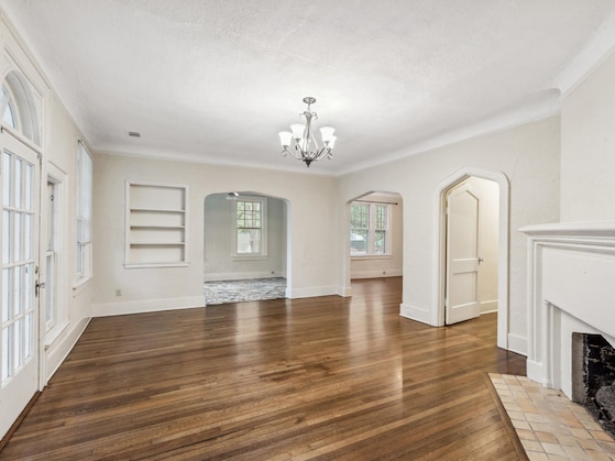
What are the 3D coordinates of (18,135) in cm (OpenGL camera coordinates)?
(-201, 66, -227)

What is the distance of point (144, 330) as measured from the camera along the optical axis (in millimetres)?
4564

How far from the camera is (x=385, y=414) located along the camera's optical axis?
7.86ft

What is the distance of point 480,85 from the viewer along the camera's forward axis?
2961 mm

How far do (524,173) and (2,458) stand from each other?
5081 mm

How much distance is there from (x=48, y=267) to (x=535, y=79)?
5065 mm

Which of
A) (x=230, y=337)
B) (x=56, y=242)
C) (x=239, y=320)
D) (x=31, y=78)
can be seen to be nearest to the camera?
(x=31, y=78)

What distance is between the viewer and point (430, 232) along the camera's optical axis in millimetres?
4785

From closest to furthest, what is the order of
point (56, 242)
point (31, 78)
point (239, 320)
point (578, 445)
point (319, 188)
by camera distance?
point (578, 445), point (31, 78), point (56, 242), point (239, 320), point (319, 188)

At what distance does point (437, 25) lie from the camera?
210cm

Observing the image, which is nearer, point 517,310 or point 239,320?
point 517,310

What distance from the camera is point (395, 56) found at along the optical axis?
249 centimetres

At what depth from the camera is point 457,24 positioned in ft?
6.84

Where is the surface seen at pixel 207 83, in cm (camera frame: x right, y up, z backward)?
(-94, 140, -303)

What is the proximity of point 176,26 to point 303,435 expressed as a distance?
115 inches

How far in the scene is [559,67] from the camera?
259 cm

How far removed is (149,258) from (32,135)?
342 centimetres

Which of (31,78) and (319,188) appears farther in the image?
(319,188)

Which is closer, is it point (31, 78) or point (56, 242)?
point (31, 78)

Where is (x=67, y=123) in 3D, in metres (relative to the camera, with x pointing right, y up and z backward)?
(-2.66, 1.19, -3.61)

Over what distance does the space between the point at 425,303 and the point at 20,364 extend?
4.70m

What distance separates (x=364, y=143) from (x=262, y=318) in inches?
128

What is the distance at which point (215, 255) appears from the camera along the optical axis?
926cm
